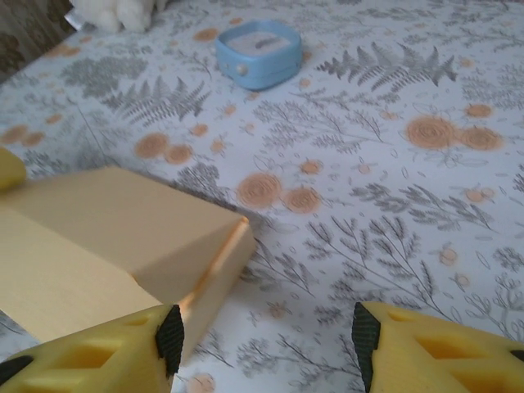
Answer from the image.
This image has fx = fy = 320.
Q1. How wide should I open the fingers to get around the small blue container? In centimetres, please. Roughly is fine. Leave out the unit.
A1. 10

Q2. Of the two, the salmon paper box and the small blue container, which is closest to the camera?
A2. salmon paper box

